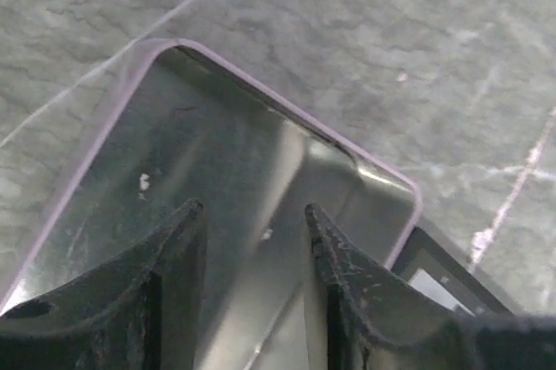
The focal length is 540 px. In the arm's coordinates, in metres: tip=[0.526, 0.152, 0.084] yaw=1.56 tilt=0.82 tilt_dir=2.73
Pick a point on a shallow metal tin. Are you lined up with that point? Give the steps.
Shallow metal tin: at (201, 137)
Spot straight below the gripper: (191, 166)
Offset right in the image ≈ 0.004 m
Offset up in the image ≈ 0.011 m
Image right, in the arm's axes = (cos(yaw), sin(yaw)) = (cos(1.56), sin(1.56)) = (0.011, 1.000)
Image up, in the arm's axes = (-sin(yaw), cos(yaw)) = (-1.000, 0.011)
Move = offset right · image right + offset up · image up = 0.004 · (0.011, 1.000) + 0.011 · (-1.000, 0.011) = (-0.011, 0.004) m
Target = tip + move = (0.526, 0.152) + (-0.011, 0.004) = (0.515, 0.156) m
Distance to move = √((-0.011)² + 0.004²) = 0.012 m
Lined up (within 0.02 m)? 0.012 < 0.02, so yes
